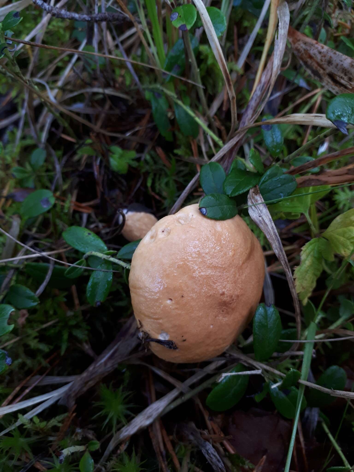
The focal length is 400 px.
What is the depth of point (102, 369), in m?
0.184
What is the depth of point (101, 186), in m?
0.222
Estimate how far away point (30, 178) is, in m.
0.226
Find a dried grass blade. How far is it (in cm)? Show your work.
Pixel: (275, 244)
Opposite edges: (253, 188), (297, 346)
Apparent size = √((297 - 253)² + (346 - 188)²) = 164 px
Actual size ≈ 6.8 cm
Depth = focal length × actual size / apparent size = 400 × 6.8 / 164 = 16.6 cm
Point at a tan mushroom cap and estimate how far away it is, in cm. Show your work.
Pixel: (195, 283)
Opposite edges: (175, 361), (212, 220)
Apparent size = √((212 - 175)² + (361 - 220)²) = 146 px
Actual size ≈ 5.4 cm
Depth = focal length × actual size / apparent size = 400 × 5.4 / 146 = 14.8 cm
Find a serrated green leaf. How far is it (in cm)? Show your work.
Pixel: (310, 266)
Opposite edges: (299, 298), (320, 238)
Apparent size = √((320 - 299)² + (298 - 238)²) = 64 px
Actual size ≈ 2.7 cm
Depth = focal length × actual size / apparent size = 400 × 2.7 / 64 = 16.9 cm
